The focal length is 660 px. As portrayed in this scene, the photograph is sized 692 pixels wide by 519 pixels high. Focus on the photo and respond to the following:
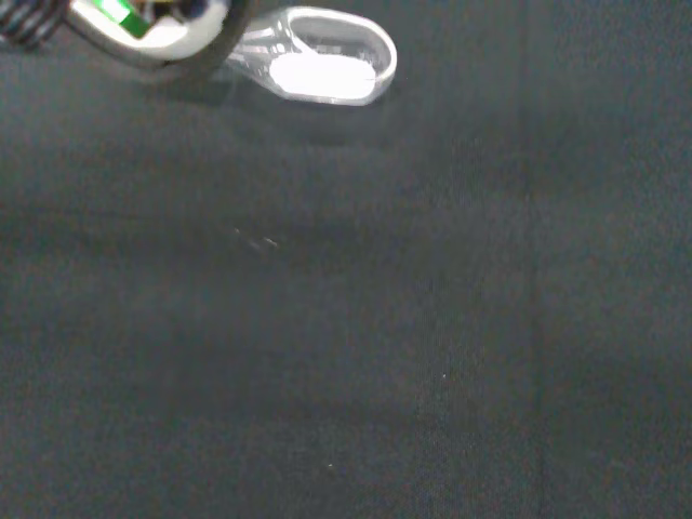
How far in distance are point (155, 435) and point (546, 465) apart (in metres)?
0.126

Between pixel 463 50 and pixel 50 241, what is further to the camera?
pixel 463 50

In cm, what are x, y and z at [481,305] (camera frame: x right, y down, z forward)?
(4.7, 1.6, 23.5)

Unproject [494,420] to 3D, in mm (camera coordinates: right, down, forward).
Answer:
(48, 53, 218)

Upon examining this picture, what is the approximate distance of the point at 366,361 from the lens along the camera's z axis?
0.742 ft

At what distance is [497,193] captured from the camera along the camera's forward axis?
0.257 metres

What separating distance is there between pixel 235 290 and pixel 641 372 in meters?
0.144

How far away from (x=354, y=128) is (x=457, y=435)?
0.425ft

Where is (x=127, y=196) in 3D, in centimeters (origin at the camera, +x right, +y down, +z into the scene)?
(-8.6, -2.5, 25.8)

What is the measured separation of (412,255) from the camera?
9.61 inches

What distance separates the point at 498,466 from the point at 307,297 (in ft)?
0.280

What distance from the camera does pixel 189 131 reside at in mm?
273

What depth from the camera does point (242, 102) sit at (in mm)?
280

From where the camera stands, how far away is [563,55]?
29.2 cm

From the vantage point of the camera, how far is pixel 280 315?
0.233 metres

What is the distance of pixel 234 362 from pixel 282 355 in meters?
0.017

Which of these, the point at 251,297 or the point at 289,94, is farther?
the point at 289,94

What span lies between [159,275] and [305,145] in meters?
0.078

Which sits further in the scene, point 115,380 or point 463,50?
point 463,50

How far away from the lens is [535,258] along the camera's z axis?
244 mm

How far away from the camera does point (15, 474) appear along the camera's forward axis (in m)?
0.212
